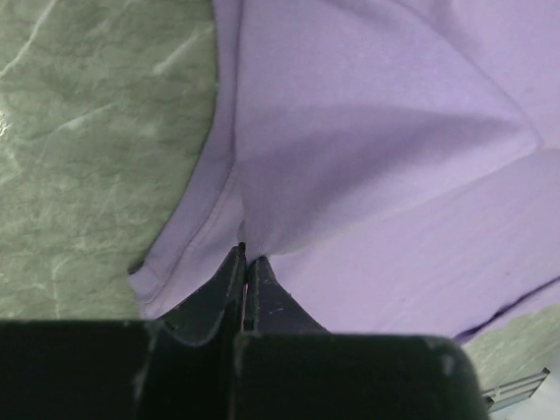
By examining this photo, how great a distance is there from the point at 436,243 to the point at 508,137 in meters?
0.11

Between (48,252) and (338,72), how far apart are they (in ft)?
0.56

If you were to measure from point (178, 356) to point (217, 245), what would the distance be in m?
0.18

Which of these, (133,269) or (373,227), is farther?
(373,227)

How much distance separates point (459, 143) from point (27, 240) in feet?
0.82

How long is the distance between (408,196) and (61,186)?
19.5 cm

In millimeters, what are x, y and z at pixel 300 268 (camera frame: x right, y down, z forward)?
(15, 41, 275)

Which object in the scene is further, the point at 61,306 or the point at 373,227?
the point at 373,227

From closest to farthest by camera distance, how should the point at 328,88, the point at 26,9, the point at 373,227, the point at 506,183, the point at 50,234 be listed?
the point at 26,9 → the point at 50,234 → the point at 328,88 → the point at 373,227 → the point at 506,183

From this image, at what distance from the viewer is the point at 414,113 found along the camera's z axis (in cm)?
22.9

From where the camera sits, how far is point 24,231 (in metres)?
0.17

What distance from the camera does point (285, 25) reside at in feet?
0.58

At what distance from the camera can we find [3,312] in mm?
188

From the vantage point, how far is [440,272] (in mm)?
369

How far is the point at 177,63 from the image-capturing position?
168mm

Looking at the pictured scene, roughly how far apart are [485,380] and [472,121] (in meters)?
0.52

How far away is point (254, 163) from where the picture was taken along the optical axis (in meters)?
0.20

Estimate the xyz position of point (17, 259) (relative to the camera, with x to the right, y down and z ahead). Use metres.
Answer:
(-0.125, 0.023, 0.177)

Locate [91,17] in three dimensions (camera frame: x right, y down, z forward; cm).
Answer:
(-7.3, -7.4, 14.5)

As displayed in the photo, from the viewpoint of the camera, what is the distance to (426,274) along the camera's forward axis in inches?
14.16

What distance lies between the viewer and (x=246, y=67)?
0.586 feet

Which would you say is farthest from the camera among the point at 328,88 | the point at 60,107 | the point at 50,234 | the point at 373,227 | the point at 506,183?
the point at 506,183

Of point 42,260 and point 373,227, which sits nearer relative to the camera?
point 42,260
